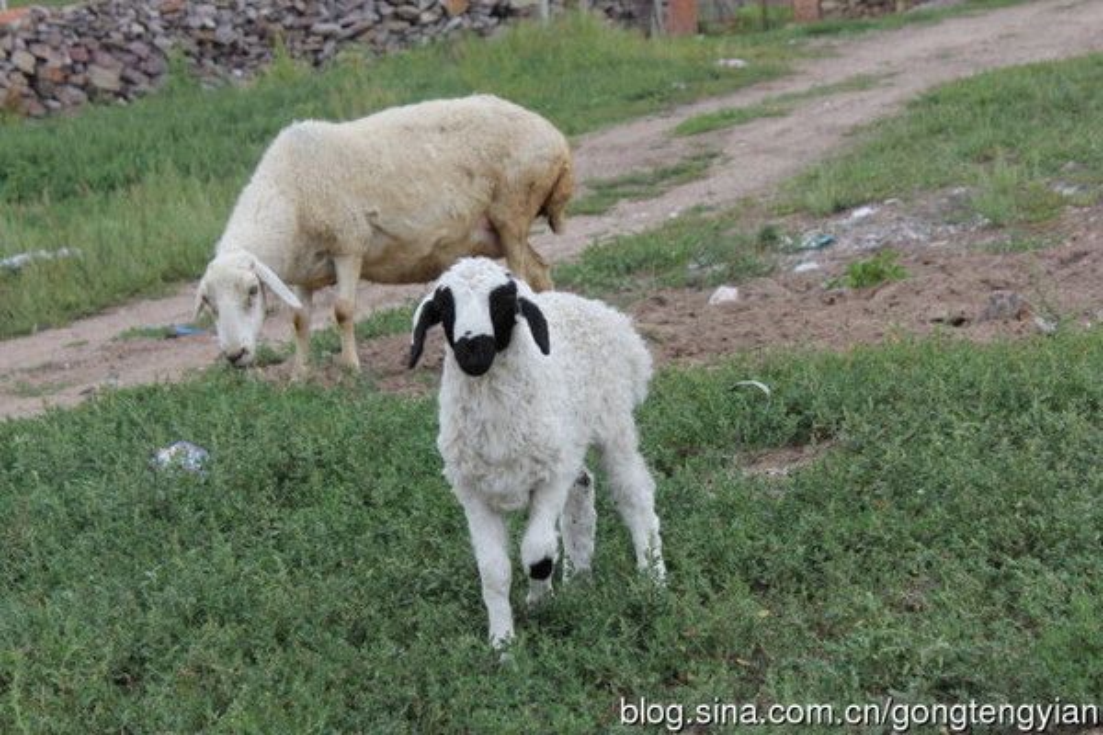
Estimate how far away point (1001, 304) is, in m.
8.539
